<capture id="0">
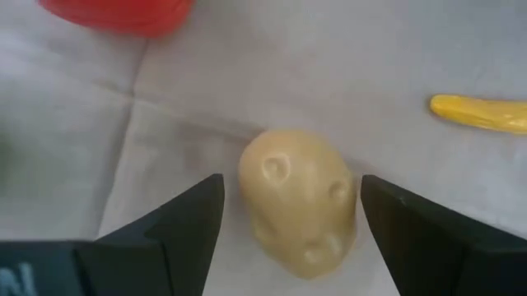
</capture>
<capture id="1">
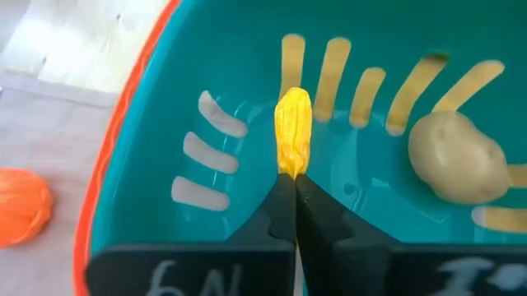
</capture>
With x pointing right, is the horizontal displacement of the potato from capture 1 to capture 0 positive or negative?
Negative.

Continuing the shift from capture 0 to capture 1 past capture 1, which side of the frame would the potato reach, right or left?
Right.

